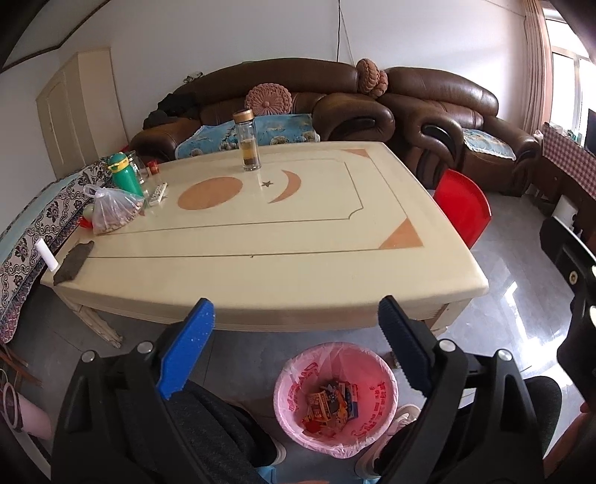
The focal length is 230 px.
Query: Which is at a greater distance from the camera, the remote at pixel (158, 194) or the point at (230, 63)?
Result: The point at (230, 63)
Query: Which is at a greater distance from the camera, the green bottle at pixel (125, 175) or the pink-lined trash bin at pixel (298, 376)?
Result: The green bottle
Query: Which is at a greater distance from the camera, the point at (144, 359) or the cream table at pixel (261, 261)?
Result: The cream table at pixel (261, 261)
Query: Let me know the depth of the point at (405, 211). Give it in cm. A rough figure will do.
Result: 51 cm
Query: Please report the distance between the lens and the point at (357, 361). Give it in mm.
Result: 476 mm
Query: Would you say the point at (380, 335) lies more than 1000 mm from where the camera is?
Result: Nope
